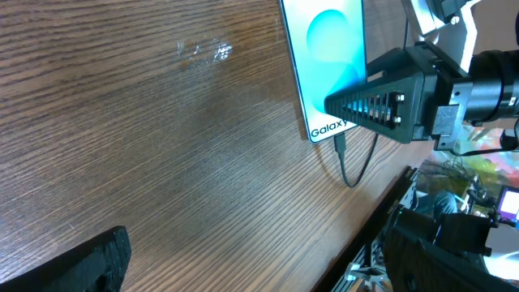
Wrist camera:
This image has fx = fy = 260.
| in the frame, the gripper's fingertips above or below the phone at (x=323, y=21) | Below |
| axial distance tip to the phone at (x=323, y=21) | 6.5 inches |
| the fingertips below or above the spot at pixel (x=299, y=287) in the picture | Above |
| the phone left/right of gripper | Right |
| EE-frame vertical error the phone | Up by 2.8 inches |
